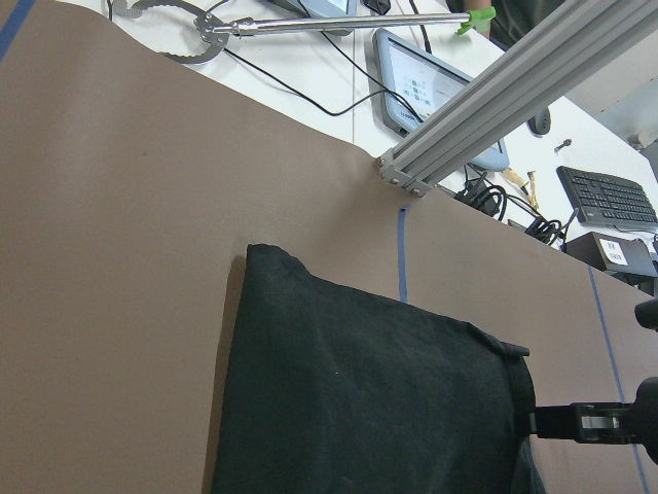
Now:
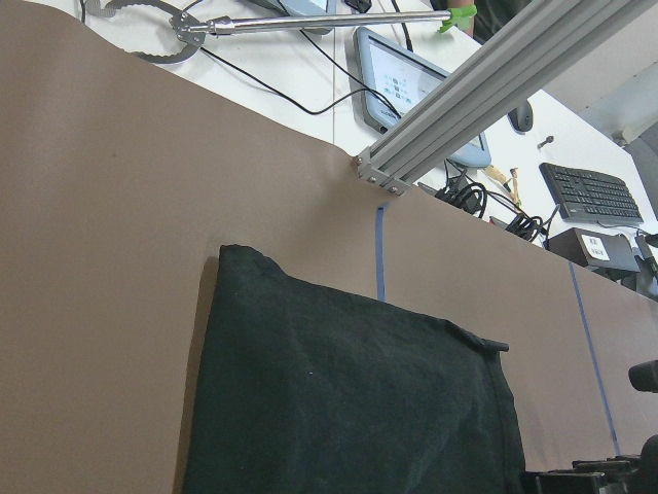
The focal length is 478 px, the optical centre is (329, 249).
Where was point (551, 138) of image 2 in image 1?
[568, 141]
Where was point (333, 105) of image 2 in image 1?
[353, 106]
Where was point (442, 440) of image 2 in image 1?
[464, 443]
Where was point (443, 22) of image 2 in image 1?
[462, 24]
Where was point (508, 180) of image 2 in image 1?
[526, 183]
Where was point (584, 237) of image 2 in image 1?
[602, 241]
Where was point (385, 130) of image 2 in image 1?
[404, 132]
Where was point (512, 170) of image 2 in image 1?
[529, 173]
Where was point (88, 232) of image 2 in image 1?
[121, 229]
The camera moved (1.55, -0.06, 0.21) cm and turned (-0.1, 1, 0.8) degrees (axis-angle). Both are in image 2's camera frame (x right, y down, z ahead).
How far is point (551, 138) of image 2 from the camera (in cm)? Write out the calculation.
Same point in image 1: (568, 141)
Lens distortion: small
Corrected for the turn = (568, 141) rotated by (0.1, -1, -0.8) degrees = (556, 138)
Disparity in x = 556 - 551 = 5 px, too small to triangulate
Depth by eye ≈ 115.5 cm
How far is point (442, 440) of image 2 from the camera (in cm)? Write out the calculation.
Same point in image 1: (464, 443)
Lens distortion: small
Corrected for the turn = (464, 443) rotated by (0.1, -1, -0.8) degrees = (458, 439)
Disparity in x = 458 - 442 = 16 px
Pixels from centre = 458 - 329 = 129 px
Depth = (focal length · move right - pixels from centre · move ahead) / disparity = (478 · 1.55 - 129 · 0.21) / 16 = (740.9 - 27.09) / 16 = 713.81 / 16 = 44.6 cm
